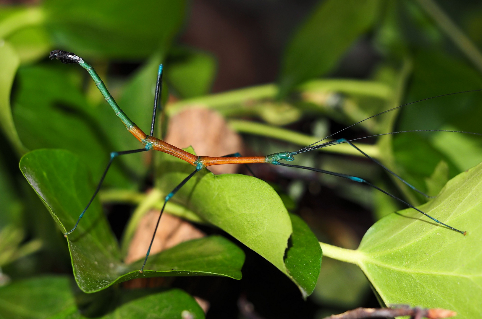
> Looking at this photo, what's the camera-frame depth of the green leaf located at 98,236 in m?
approx. 0.103 meters
